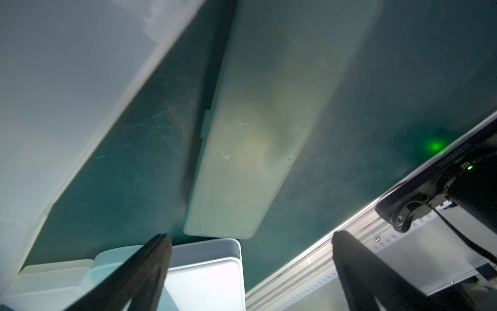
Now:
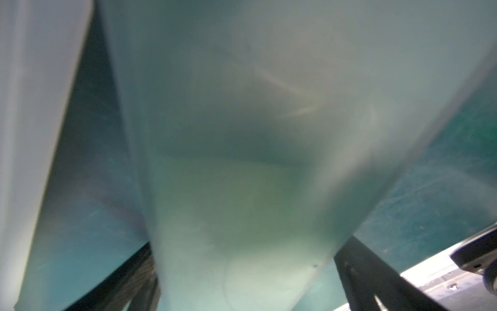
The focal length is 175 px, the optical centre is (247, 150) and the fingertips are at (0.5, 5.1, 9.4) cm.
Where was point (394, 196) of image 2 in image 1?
[340, 141]
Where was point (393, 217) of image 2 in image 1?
[337, 160]
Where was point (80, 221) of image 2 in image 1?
[147, 121]
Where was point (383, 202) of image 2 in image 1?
[333, 145]
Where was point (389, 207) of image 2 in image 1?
[335, 150]
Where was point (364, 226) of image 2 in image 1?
[320, 163]
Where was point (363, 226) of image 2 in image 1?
[319, 164]
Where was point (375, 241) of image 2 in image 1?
[326, 181]
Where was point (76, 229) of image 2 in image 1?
[141, 127]
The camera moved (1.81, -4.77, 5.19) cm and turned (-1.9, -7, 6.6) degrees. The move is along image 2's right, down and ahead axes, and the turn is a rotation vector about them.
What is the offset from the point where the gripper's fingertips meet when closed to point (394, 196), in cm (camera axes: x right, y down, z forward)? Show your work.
Same point in image 1: (340, 141)
Lens distortion: small
Corrected for the turn = (340, 141) rotated by (1.9, 7, -6.6) degrees = (368, 121)
Disparity in y = 121 − 196 = -75 px
Pixels from centre = 121 − 150 = -29 px
Depth = (focal length × move down − pixels from centre × move ahead) / disparity = (175 × (-4.77) − (-29) × 5.19) / (-75) = (-834.75 − (-150.51)) / (-75) = -684.24 / (-75) = 9.1 cm
Right of the camera ≈ 7.7 cm
Down from the camera ≈ 2.2 cm
From the fingertips = (right, down, depth) − fingertips = (7.7, 2.2, 9.1) − (0.5, 5.1, 9.4) = (7.2, -2.9, -0.3) cm
Is that point where the fingertips would close? no
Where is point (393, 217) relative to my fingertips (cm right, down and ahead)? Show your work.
Same point in image 1: (337, 160)
Lens distortion: small
Corrected for the turn = (337, 160) rotated by (1.9, 7, -6.6) degrees = (366, 142)
Disparity in y = 142 − 217 = -75 px
Pixels from centre = 142 − 150 = -8 px
Depth = (focal length × move down − pixels from centre × move ahead) / disparity = (175 × (-4.77) − (-8) × 5.19) / (-75) = (-834.75 − (-41.52)) / (-75) = -793.23 / (-75) = 10.6 cm
Right of the camera ≈ 8.9 cm
Down from the camera ≈ 3.8 cm
From the fingertips = (right, down, depth) − fingertips = (8.9, 3.8, 10.6) − (0.5, 5.1, 9.4) = (8.4, -1.3, 1.2) cm
Is that point where the fingertips would close? no
